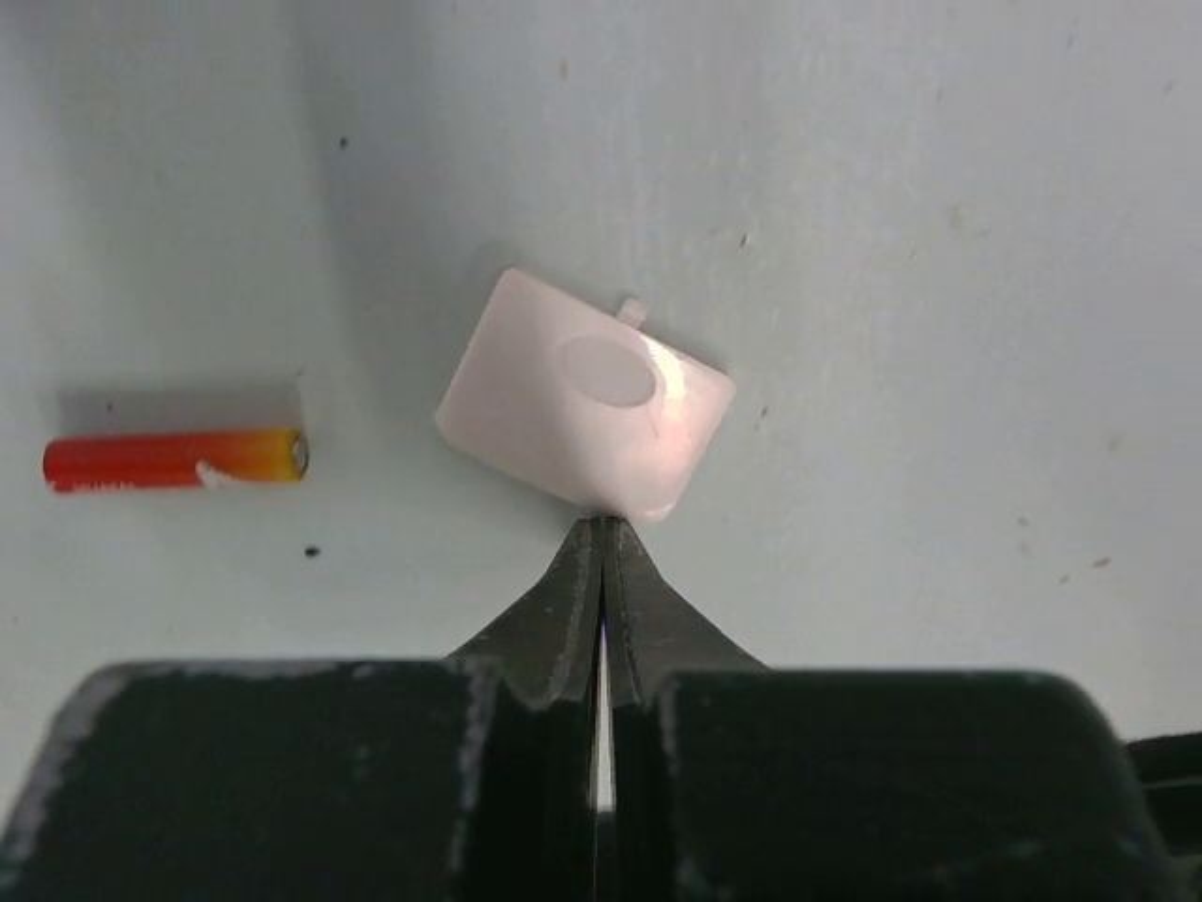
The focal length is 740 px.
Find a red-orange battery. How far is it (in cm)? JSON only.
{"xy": [173, 459], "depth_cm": 13.0}
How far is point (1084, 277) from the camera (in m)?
0.142
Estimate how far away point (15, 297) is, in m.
0.126
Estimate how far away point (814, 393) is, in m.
0.146
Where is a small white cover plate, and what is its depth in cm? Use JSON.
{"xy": [586, 395], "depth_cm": 14.0}
